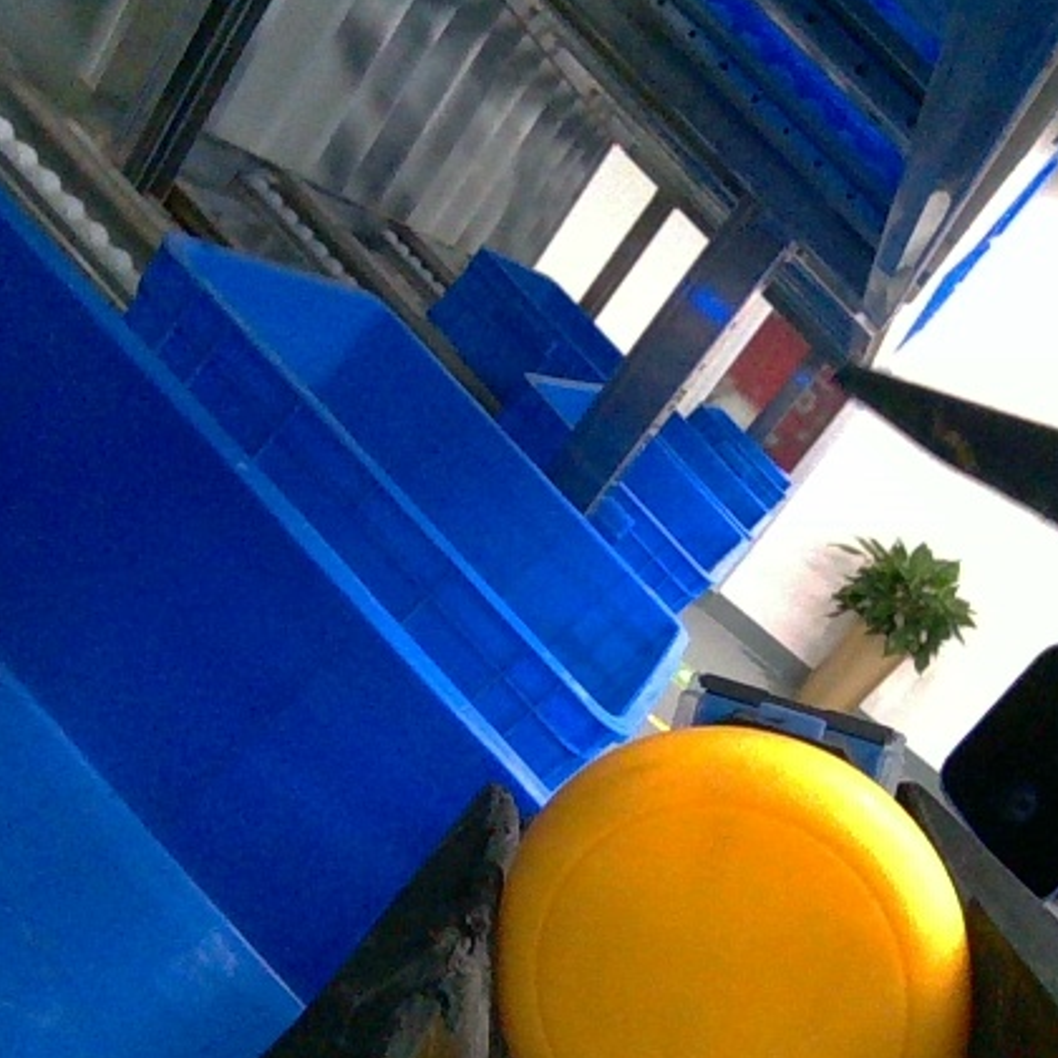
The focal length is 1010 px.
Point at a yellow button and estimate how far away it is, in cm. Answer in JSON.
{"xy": [734, 958], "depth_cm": 7.8}
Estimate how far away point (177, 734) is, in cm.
48.7
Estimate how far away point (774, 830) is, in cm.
8.0
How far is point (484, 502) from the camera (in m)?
0.951
